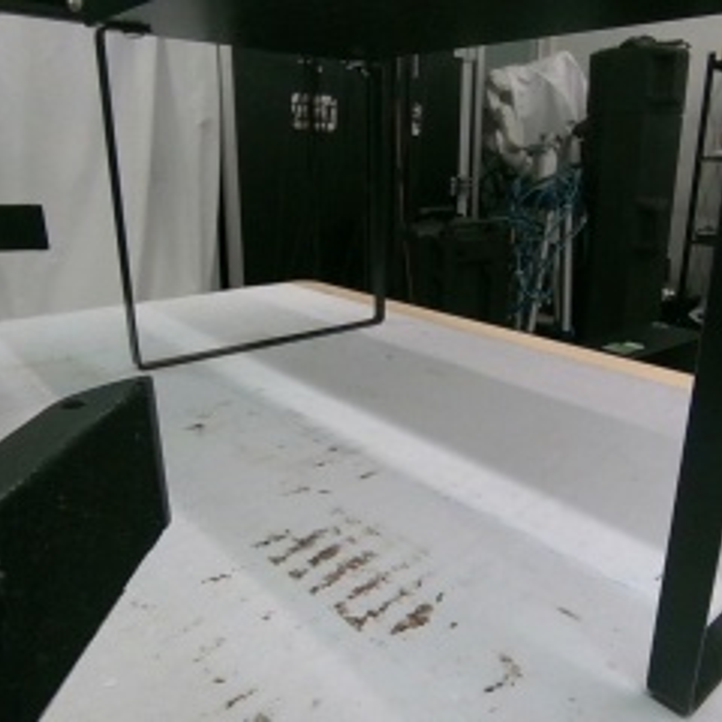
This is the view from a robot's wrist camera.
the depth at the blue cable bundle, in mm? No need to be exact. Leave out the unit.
2384
